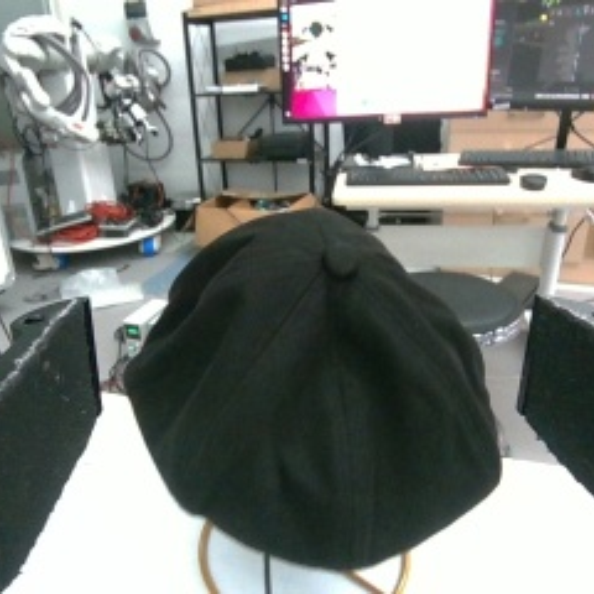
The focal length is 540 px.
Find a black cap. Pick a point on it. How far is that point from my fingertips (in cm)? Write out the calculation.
Where the fingertips would meet: pixel (294, 337), depth: about 11.2 cm
Black cap: pixel (310, 402), depth: about 25.9 cm
Forward = object depth - fingertip depth = 25.9 - 11.2 = 14.7 cm
Right of the fingertips: about 2.0 cm
Down from the fingertips: about 4.2 cm
Straight-line distance = sqrt(forward^2 + right^2 + down^2) = sqrt(14.7^2 + 2.0^2 + 4.2^2) = 15.4 cm
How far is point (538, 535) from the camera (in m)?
0.397
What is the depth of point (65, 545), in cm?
40.7
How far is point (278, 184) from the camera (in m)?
3.272
